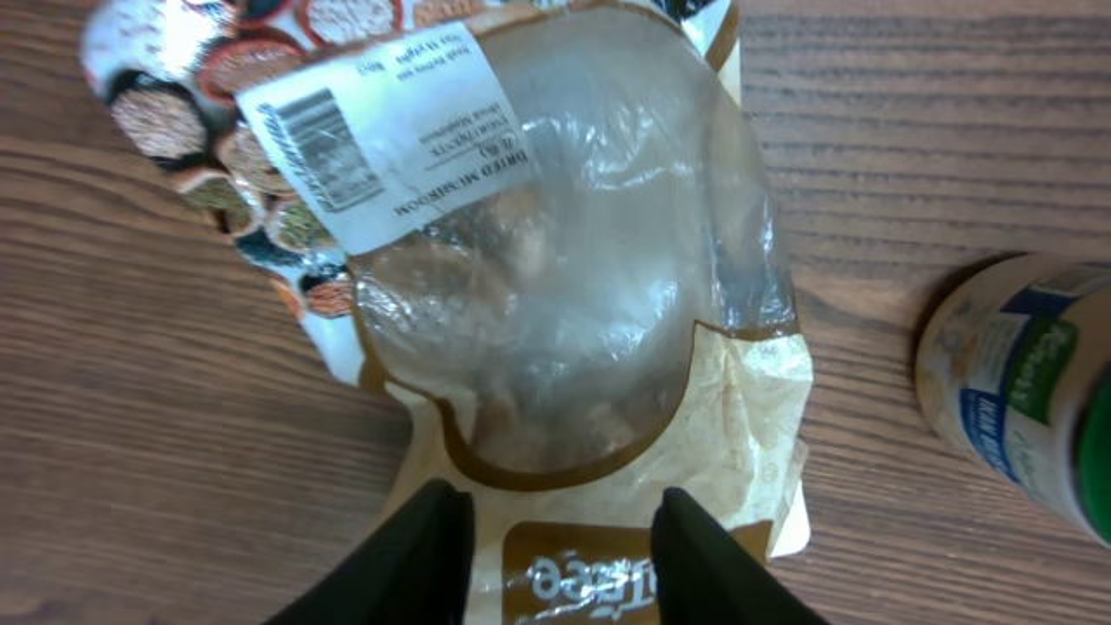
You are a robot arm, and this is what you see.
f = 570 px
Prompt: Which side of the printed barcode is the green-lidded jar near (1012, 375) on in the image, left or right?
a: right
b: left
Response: a

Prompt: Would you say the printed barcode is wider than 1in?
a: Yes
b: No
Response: b

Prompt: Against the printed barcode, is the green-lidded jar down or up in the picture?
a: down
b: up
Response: a

